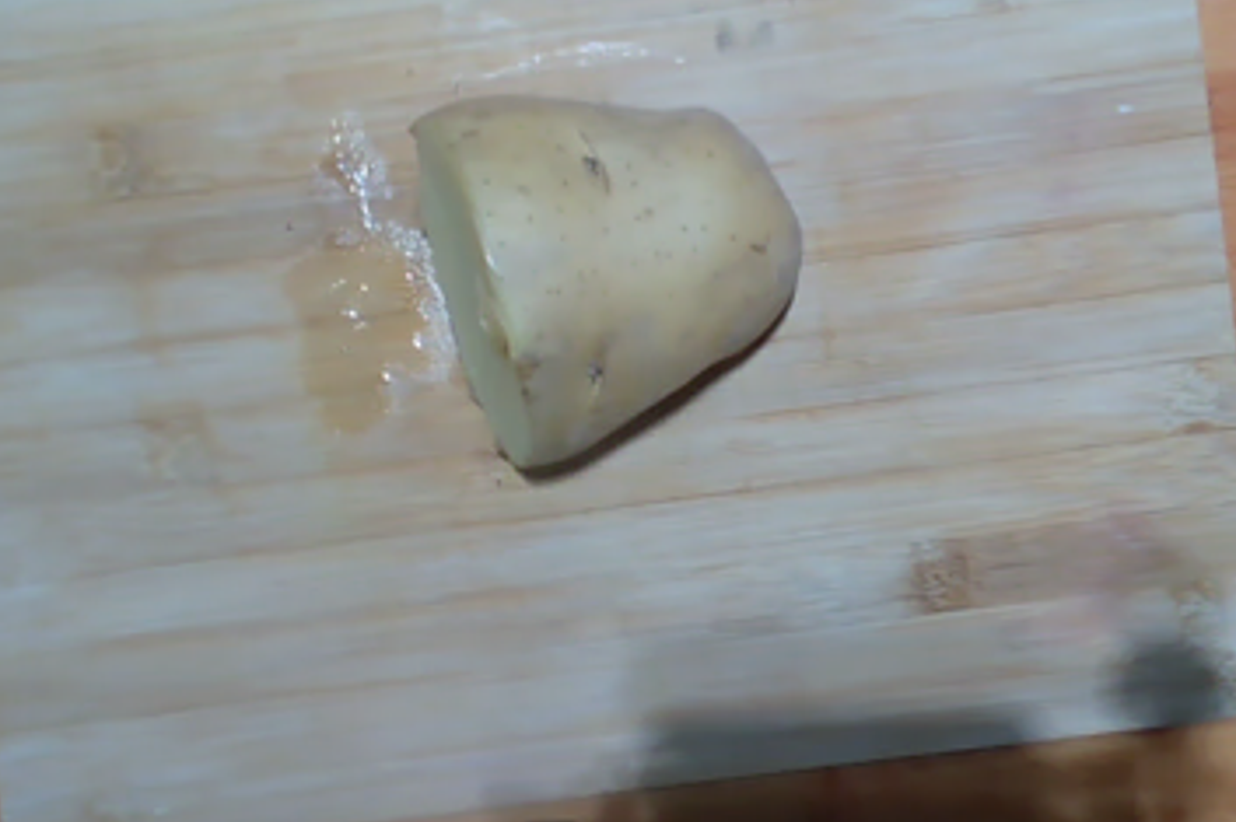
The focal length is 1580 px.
breadth of the potato at column 610, row 229 ... 8.2 centimeters
viewer distance to the potato at column 610, row 229 ... 35.2 centimeters
